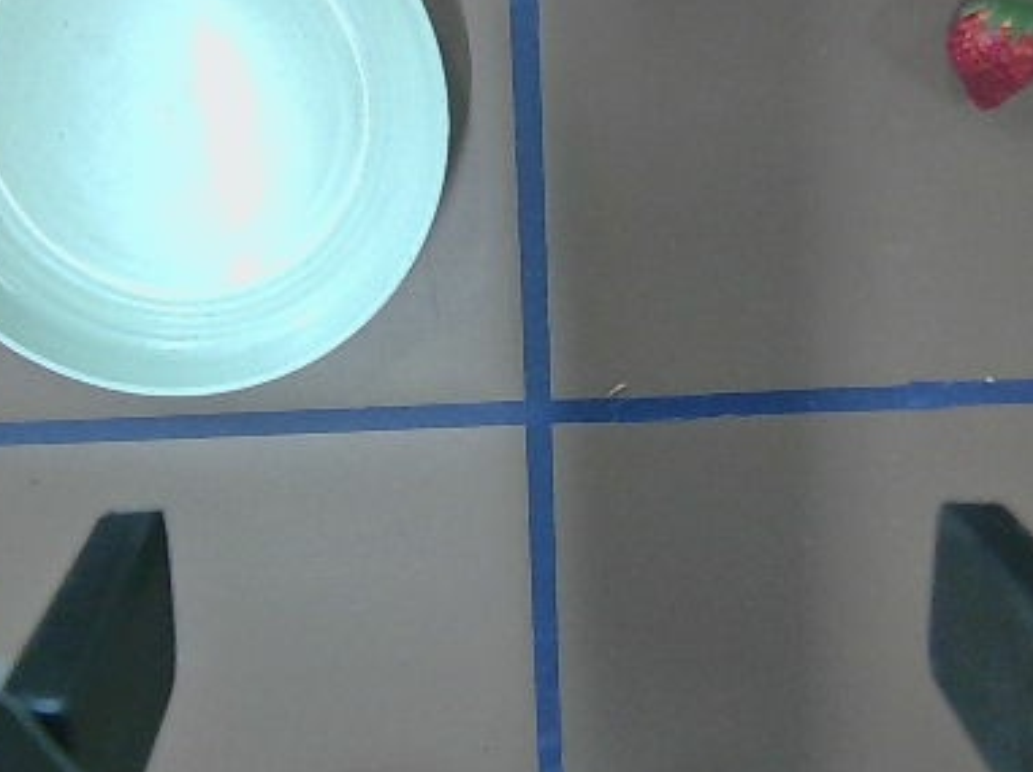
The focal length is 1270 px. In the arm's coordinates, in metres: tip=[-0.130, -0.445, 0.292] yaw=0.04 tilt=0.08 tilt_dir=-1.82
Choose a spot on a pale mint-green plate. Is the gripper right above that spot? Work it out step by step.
Pale mint-green plate: at (155, 96)
Where the gripper would land: (528, 102)
Error right in the image ≈ -0.129 m
Error up in the image ≈ 0.006 m
Image right, in the arm's axes = (cos(yaw), sin(yaw)) = (cos(0.04), sin(0.04)) = (0.999, 0.040)
Image up, in the arm's axes = (-sin(yaw), cos(yaw)) = (-0.040, 0.999)
Move = error right × image right + error up × image up = -0.129 × (0.999, 0.040) + 0.006 × (-0.040, 0.999) = (-0.129, 0.001) m
Target = tip + move = (-0.130, -0.445) + (-0.129, 0.001) = (-0.259, -0.444) m
Length of the move = √((-0.129)² + 0.001²) = 0.129 m
Lined up (within 0.02 m)? 0.129 ≥ 0.02, so no
